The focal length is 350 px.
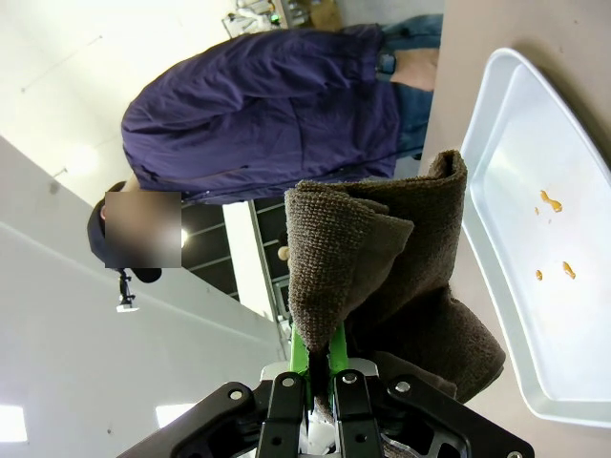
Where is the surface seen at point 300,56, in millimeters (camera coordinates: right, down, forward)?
(0, -341, 588)

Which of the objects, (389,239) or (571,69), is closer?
(389,239)

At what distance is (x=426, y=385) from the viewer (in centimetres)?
9.0

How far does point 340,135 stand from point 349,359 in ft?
2.09

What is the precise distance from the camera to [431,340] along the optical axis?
0.15 metres

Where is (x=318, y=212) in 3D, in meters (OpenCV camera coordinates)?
(0.006, -0.008, 0.106)

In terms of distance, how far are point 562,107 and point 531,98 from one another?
79mm

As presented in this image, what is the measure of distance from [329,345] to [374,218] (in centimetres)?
4.7

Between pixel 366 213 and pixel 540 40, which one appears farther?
pixel 540 40

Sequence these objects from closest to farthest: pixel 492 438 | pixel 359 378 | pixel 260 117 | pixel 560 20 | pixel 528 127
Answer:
pixel 492 438 → pixel 359 378 → pixel 560 20 → pixel 528 127 → pixel 260 117

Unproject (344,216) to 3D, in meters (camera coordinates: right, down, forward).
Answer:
(0.014, -0.007, 0.106)

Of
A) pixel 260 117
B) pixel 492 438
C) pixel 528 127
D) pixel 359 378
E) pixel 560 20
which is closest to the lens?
pixel 492 438

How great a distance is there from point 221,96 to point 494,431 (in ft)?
2.26

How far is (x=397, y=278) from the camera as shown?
0.14 meters

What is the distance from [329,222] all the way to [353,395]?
5.2cm

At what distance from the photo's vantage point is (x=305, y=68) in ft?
1.96

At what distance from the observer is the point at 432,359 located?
145 mm

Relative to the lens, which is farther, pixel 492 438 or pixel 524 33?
pixel 524 33

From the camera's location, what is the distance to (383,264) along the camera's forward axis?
119mm

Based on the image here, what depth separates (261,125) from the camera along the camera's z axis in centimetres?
68.3

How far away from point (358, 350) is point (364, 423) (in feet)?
0.14

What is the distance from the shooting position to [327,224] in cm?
10.6

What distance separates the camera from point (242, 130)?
687 mm
